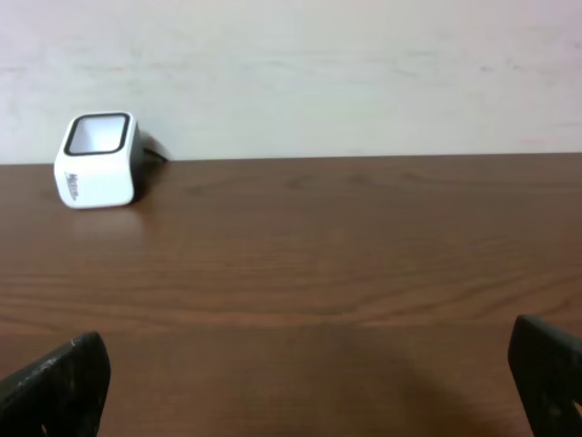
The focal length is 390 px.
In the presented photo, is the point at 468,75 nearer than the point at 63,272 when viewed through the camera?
No

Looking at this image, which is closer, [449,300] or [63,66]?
[449,300]

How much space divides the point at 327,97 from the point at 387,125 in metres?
0.099

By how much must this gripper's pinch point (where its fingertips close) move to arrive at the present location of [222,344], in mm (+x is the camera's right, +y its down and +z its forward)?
(-54, 62, 208)

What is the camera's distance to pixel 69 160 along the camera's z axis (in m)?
0.465

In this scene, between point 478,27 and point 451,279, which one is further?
point 478,27

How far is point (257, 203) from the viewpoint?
491mm

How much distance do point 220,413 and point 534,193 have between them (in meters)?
0.460

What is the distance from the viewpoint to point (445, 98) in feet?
1.844

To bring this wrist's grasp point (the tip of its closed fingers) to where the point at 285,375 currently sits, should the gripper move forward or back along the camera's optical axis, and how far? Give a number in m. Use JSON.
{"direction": "forward", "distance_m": 0.183}

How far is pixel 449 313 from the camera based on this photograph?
0.322 meters

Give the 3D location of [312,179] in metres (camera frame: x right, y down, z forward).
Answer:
(0.030, -0.054, 0.544)

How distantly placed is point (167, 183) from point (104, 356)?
476 mm

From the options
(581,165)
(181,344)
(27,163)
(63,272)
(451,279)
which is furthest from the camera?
(27,163)

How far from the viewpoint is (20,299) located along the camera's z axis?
35.3 cm

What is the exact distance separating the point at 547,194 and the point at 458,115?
0.167 metres

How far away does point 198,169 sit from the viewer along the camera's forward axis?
0.580m

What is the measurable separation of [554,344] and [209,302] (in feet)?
0.975

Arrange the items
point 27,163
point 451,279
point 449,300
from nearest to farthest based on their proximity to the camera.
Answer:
point 449,300 → point 451,279 → point 27,163

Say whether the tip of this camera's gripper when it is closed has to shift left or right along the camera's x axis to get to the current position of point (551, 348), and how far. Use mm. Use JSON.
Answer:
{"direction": "right", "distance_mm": 49}

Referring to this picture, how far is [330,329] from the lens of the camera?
31.2cm

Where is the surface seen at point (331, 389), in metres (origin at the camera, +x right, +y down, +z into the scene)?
(0.028, 0.116, 0.267)

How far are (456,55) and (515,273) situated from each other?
0.324 meters

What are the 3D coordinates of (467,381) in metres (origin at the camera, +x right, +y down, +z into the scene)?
(0.122, 0.113, 0.268)

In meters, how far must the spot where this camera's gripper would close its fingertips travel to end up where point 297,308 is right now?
0.242

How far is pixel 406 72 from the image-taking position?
1.787 feet

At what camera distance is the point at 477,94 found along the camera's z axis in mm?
559
